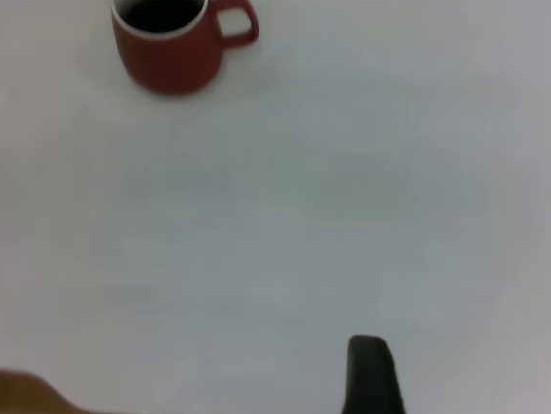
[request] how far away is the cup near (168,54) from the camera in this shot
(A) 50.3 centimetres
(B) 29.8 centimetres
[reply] (A)
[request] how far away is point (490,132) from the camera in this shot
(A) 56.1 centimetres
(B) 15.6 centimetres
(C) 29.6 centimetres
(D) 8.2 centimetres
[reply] (A)
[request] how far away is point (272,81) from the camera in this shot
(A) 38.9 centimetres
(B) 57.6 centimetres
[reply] (B)
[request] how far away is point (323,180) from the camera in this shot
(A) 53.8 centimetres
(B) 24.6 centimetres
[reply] (A)
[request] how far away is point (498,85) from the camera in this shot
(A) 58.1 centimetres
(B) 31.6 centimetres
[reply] (A)
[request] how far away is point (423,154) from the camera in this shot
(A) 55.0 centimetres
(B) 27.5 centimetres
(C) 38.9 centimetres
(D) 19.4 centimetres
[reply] (A)
